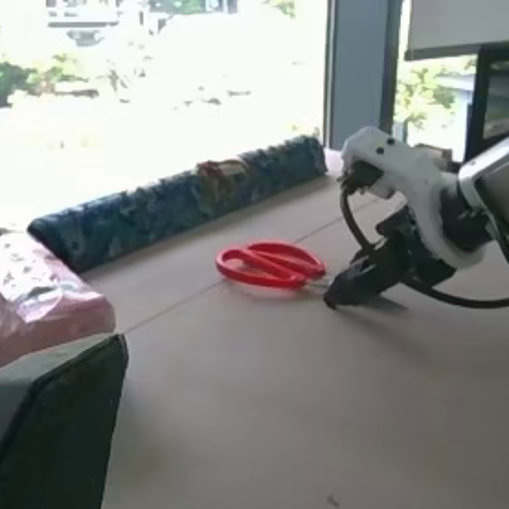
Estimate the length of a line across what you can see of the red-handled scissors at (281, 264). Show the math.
Physical span ≈ 9.0 cm
Edge pixels: (218, 257), (325, 270)
Span in pixels = √((325 − 218)² + (270 − 257)²) = 108 px
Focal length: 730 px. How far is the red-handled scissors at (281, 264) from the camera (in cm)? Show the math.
Distance from the camera = focal length × physical span / span in pixels = 730 × 9.0 / 108 = 60.8 cm
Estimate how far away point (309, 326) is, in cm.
51.1
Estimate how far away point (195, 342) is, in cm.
48.6
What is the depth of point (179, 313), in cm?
52.5
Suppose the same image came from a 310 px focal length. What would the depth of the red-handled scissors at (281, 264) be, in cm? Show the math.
Distance from the camera = focal length × physical span / span in pixels = 310 × 9.0 / 108 = 25.8 cm
